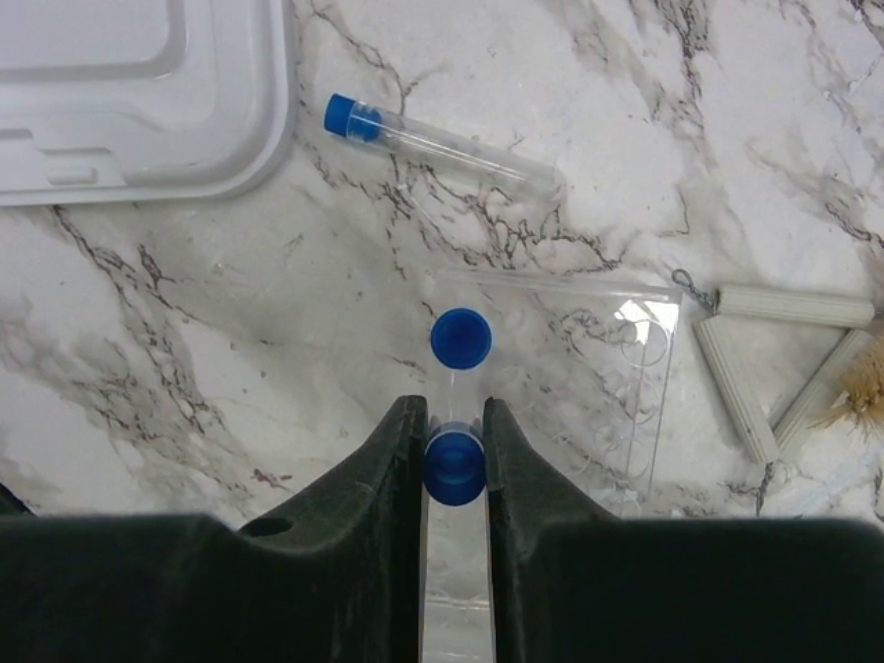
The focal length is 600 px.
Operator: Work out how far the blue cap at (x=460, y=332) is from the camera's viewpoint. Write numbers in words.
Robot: Thirteen centimetres
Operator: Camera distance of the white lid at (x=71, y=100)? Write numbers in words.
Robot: Nineteen centimetres
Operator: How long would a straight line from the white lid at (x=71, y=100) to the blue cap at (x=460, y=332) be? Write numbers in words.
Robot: Sixteen centimetres
